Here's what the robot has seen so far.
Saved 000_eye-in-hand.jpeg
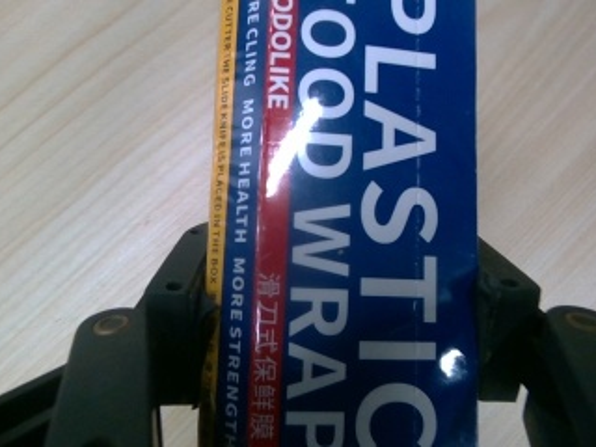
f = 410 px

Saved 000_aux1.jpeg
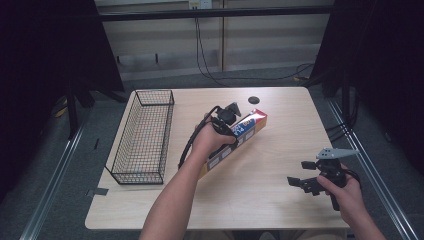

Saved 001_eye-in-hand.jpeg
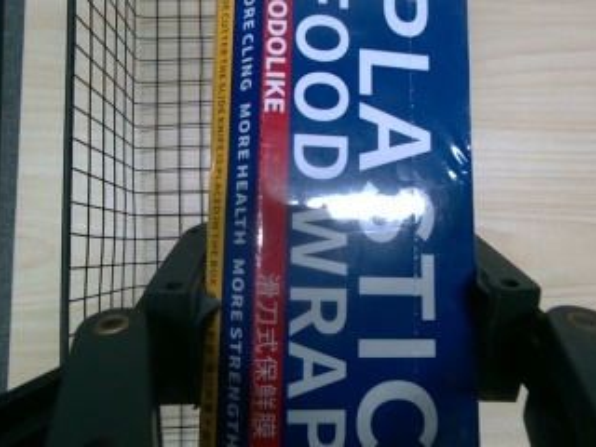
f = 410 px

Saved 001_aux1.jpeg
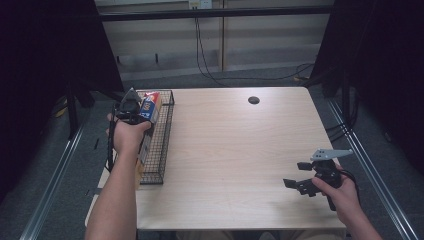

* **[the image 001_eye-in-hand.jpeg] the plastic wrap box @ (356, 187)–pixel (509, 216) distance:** 19.7 centimeters
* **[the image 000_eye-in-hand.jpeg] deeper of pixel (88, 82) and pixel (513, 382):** Pixel (88, 82)
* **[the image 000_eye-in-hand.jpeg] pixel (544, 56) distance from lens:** 20.6 centimeters
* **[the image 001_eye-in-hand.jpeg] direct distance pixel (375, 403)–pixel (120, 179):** 20.1 centimeters
